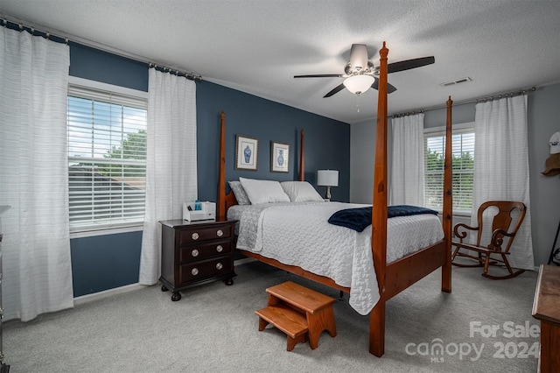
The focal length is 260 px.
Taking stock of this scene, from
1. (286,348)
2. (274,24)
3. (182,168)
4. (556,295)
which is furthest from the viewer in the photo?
(182,168)

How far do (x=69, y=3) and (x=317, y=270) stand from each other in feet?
9.19

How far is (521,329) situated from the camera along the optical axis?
2035 millimetres

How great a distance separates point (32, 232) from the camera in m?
2.16

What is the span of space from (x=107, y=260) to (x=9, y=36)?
82.1 inches

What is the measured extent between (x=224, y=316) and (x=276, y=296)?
0.56 m

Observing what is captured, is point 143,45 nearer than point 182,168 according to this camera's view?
Yes

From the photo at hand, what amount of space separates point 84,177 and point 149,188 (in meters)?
0.58

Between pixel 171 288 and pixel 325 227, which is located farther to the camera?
pixel 171 288

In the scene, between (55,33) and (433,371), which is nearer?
(433,371)

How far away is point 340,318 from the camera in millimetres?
2221

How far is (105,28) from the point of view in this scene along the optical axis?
7.36ft

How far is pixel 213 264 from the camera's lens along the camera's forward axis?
2.77 metres

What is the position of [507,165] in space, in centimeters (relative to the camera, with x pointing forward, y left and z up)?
(369, -325, 29)

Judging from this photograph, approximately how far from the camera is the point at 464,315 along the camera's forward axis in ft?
7.42

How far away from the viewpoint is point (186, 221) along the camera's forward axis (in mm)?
2799

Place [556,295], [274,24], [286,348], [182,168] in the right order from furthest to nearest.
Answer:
[182,168] → [274,24] → [286,348] → [556,295]

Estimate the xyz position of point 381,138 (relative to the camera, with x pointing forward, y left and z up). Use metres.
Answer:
(1.75, -0.69, 0.32)

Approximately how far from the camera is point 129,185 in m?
2.82

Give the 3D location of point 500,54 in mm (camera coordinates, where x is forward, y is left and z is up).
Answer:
(2615, -2245, 1338)

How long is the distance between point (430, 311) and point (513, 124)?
10.1 ft

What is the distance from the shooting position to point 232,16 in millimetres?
2068

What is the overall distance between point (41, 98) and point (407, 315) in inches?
145
